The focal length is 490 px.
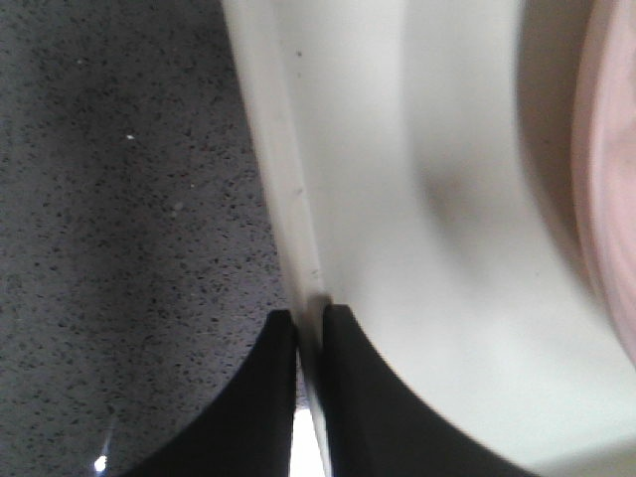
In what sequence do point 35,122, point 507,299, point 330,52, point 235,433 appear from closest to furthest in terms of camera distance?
point 235,433 < point 330,52 < point 507,299 < point 35,122

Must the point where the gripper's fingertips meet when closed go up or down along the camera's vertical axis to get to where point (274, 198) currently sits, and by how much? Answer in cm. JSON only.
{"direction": "up", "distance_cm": 3.5}

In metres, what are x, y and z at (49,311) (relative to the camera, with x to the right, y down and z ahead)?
(-0.115, 0.043, 0.222)

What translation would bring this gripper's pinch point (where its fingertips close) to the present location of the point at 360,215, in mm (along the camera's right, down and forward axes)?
(15, -30, 13)

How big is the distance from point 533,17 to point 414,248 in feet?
0.22

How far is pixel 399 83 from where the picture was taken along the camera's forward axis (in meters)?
0.13

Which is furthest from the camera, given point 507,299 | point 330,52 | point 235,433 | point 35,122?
point 35,122

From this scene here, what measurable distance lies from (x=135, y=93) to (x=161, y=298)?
93 mm

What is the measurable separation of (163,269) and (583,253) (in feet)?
0.55

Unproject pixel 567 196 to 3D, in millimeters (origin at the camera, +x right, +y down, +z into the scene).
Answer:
(73, -6, 138)

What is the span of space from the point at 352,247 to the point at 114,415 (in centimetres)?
15.7

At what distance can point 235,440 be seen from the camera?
6.5 cm

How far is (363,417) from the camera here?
7.3 cm

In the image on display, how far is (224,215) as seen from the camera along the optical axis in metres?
0.23

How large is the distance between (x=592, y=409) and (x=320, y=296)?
100 mm

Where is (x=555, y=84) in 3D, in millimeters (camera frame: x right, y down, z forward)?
(65, -34, 128)

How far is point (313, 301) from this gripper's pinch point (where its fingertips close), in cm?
1.2

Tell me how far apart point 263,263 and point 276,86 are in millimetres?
113

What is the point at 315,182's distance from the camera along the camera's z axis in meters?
0.13

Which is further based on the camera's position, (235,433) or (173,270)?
(173,270)

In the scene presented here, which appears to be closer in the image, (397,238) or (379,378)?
(379,378)

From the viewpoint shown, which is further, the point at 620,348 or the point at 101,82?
the point at 101,82

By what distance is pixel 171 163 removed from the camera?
0.22 m

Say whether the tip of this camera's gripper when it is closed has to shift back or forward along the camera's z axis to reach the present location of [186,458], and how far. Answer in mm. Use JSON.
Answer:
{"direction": "back", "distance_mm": 60}

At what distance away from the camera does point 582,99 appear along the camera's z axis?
0.13 meters

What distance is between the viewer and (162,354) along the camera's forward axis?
0.23 meters

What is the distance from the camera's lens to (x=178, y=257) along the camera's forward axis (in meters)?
0.23
